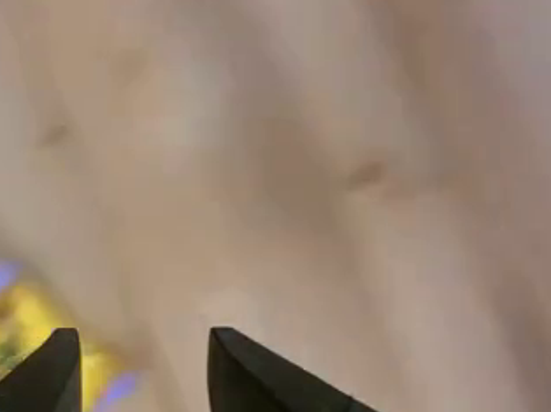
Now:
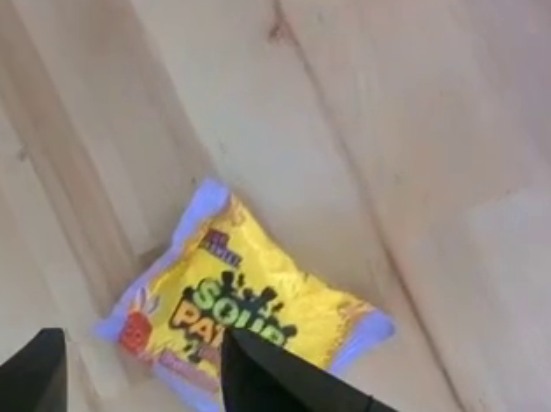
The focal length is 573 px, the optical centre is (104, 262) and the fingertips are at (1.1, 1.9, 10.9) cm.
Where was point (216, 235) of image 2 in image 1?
[5, 306]
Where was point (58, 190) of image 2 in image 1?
out of view
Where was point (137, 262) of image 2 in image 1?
out of view
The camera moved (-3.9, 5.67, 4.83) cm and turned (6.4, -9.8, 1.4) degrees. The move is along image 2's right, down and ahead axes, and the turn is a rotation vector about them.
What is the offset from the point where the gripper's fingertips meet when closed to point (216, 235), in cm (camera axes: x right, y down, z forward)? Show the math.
In image 1: (5, 306)
Lens distortion: small
Without the rotation = (5, 306) rotated by (-6.4, 9.8, -1.4) degrees = (105, 371)
Disparity in y = 371 − 235 = 136 px
Pixels from centre = 371 − 262 = 109 px
Depth = (focal length × move down − pixels from centre × move ahead) / disparity = (573 × 5.67 − 109 × 4.83) / 136 = (3248.91 − 526.47) / 136 = 2722.44 / 136 = 20.0 cm
Right of the camera = (x − centre x) × depth / focal length = (216 − 104) × 20.0 / 573 = 3.9 cm
Down from the camera = (y − centre y) × depth / focal length = (235 − 262) × 20.0 / 573 = -0.9 cm
From the fingertips = (right, down, depth) − fingertips = (3.9, -0.9, 20.0) − (1.1, 1.9, 10.9) = (2.8, -2.8, 9.1) cm
Between the fingers? no
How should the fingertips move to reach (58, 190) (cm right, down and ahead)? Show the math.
In image 1: out of view, so can't triangulate
Depth by eye ≈ 24.0 cm
Right of the camera = (x − centre x) × depth / focal length = (58 − 104) × 24.0 / 573 = -1.9 cm
Down from the camera = (y − centre y) × depth / focal length = (190 − 262) × 24.0 / 573 = -3.0 cm
From the fingertips = (right, down, depth) − fingertips = (-1.9, -3.0, 24.0) − (1.1, 1.9, 10.9) = (-3.0, -4.9, 13.1) cm
Between the fingers? no
